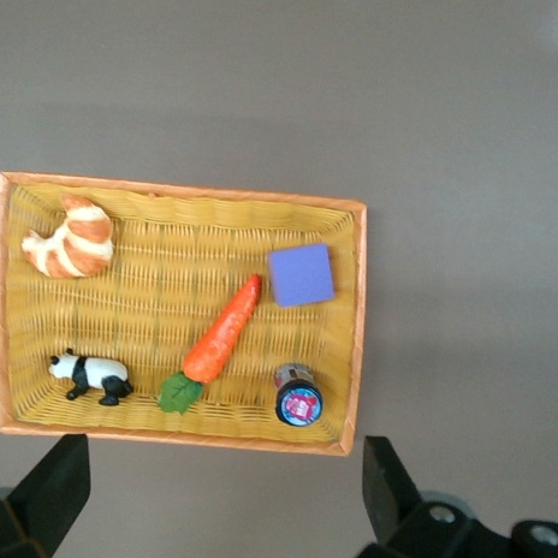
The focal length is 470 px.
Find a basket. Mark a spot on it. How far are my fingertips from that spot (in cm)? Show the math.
Where the fingertips would meet: pixel (225, 463), depth: about 16.4 cm
Basket: pixel (188, 243), depth: about 55.6 cm
Ahead = object depth - fingertip depth = 55.6 - 16.4 = 39.2 cm
Right of the fingertips: about -6.9 cm
Down from the fingertips: about -11.5 cm
Total distance = sqrt(ahead^2 + right^2 + down^2) = sqrt(39.2^2 + (-6.9)^2 + (-11.5)^2) = 41.4 cm
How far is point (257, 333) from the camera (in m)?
0.56
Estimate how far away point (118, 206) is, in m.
0.53
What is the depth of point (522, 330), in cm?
58.3
